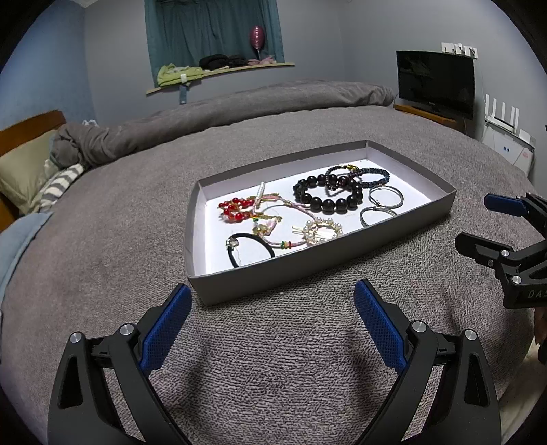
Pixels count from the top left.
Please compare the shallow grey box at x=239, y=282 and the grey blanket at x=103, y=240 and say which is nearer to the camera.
The shallow grey box.

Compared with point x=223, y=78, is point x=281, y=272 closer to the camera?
Yes.

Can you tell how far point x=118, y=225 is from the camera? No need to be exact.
29 centimeters.

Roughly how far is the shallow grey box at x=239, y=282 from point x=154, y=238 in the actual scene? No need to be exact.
16 centimeters.

